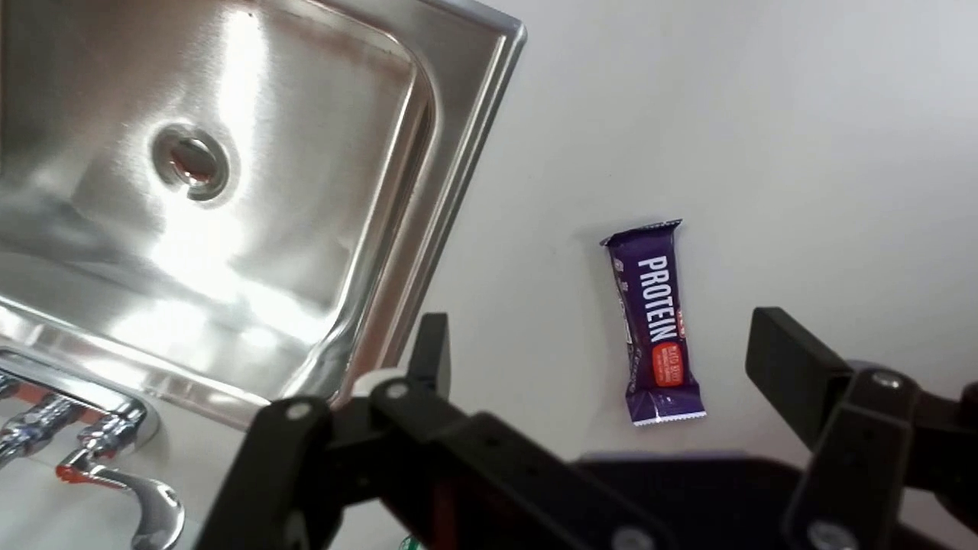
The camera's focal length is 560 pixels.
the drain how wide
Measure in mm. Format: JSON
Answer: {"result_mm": 70}
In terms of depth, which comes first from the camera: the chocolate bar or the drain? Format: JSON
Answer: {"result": "chocolate bar"}
